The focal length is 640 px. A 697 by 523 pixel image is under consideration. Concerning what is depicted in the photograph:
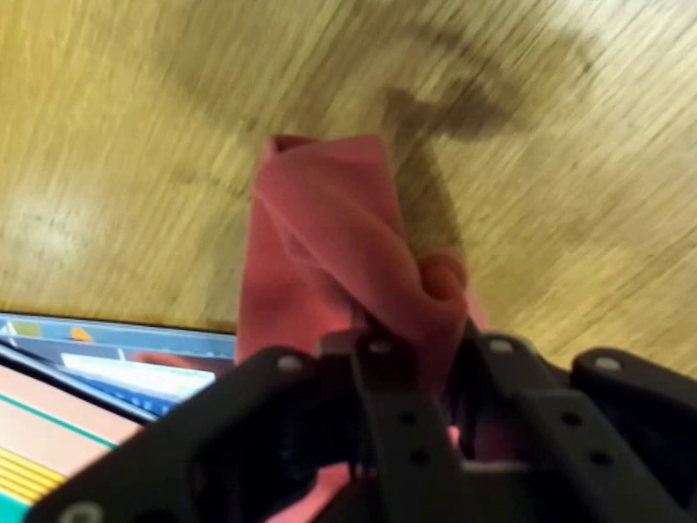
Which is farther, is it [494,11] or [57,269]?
[57,269]

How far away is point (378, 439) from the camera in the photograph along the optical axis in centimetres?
9.4

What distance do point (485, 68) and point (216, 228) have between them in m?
0.13

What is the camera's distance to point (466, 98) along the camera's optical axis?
241mm

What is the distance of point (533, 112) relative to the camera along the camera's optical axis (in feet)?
0.79

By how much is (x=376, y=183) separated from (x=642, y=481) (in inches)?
3.54

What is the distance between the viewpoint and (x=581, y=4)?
0.22 meters

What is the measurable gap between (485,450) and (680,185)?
6.74 inches

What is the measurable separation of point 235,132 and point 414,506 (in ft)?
0.68

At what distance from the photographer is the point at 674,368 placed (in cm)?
30.5

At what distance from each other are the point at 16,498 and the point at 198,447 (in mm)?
409

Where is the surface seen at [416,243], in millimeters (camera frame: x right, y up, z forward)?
(28, 8, 280)

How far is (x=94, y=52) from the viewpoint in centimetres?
24.8

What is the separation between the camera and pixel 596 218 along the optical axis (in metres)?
0.27

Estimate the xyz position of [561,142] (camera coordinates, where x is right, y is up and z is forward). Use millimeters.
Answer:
(78, 44, 248)

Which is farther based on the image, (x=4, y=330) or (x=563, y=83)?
(x=4, y=330)

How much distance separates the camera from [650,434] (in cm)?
11.9

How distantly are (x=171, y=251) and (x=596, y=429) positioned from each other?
0.24m

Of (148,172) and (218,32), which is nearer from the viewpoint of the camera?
(218,32)

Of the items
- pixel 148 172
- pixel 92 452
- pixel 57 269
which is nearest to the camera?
pixel 148 172

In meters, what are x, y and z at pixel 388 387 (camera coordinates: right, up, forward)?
(0.007, -0.021, 0.109)

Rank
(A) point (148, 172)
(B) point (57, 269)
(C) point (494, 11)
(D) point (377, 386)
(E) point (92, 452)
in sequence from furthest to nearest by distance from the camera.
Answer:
(E) point (92, 452), (B) point (57, 269), (A) point (148, 172), (C) point (494, 11), (D) point (377, 386)

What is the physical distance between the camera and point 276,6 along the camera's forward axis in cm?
23.0
